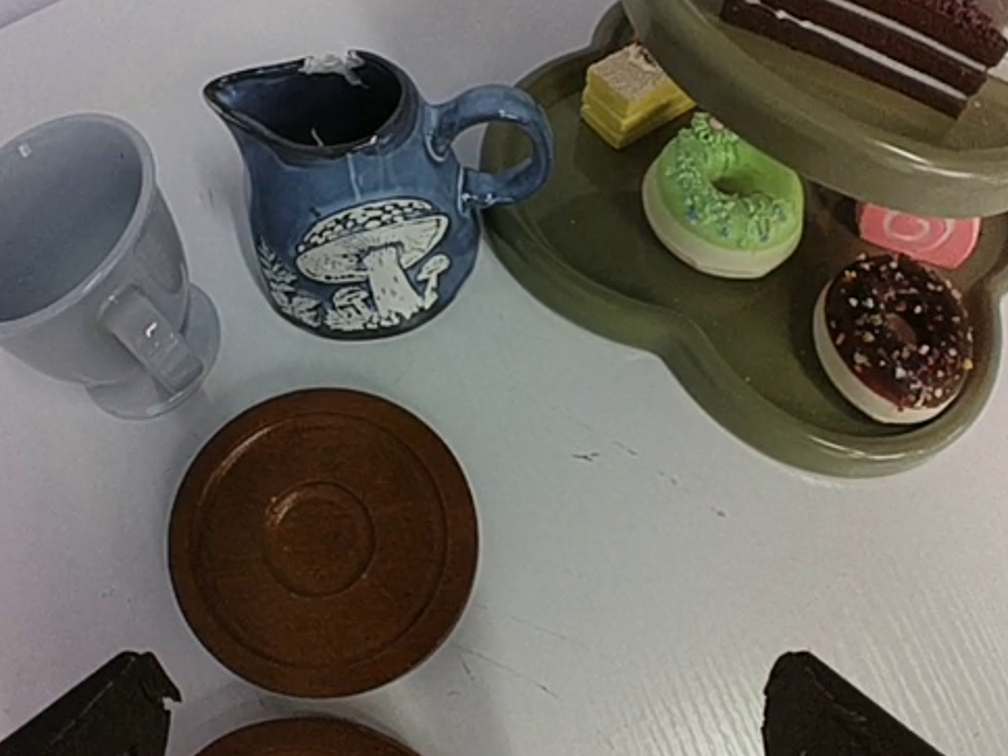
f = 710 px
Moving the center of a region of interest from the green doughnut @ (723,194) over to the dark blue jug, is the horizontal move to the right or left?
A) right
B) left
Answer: B
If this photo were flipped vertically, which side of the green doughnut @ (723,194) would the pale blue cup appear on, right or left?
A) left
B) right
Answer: A
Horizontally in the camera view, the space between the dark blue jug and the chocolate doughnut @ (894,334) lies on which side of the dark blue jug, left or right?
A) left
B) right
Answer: B
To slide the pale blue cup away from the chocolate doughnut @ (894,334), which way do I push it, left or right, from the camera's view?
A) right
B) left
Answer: B
